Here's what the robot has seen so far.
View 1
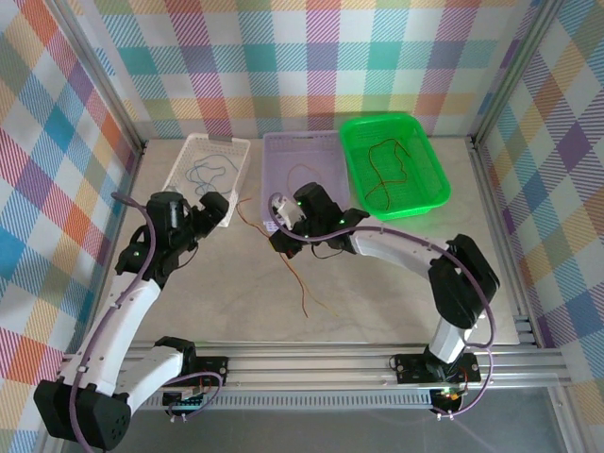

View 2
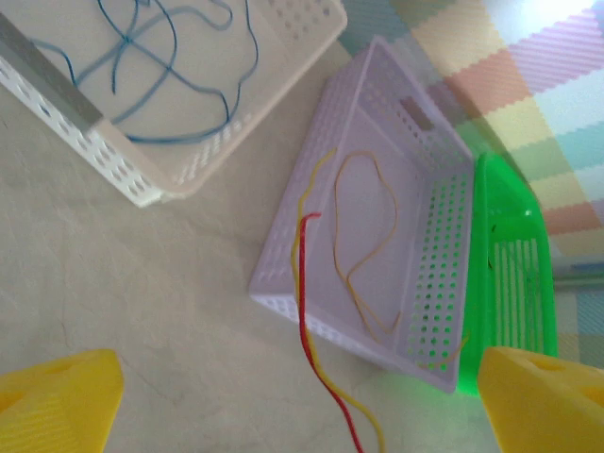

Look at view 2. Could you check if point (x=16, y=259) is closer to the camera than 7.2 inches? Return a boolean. False
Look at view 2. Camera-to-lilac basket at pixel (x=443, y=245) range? 19.8 inches
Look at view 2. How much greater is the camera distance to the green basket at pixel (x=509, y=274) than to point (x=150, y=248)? 14.8 inches
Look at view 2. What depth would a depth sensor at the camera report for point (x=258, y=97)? 13.7 inches
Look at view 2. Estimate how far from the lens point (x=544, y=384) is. 2.8 inches
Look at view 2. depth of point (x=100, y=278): 10.5 inches
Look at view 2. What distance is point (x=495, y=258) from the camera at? 27.4 inches
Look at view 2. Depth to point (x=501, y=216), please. 27.2 inches
